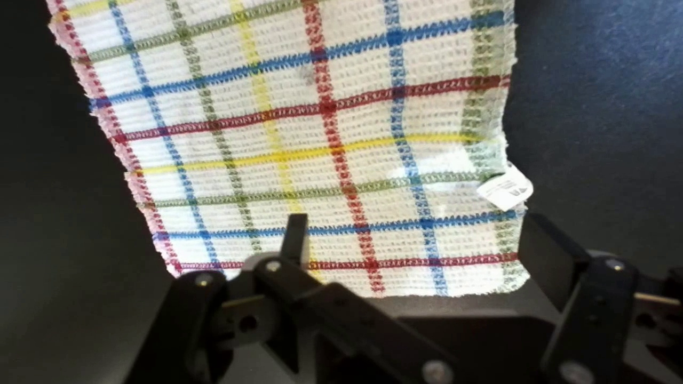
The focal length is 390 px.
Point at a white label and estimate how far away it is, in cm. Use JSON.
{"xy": [506, 188], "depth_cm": 21.7}
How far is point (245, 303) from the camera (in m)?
0.112
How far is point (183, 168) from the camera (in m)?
0.287
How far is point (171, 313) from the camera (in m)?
0.094
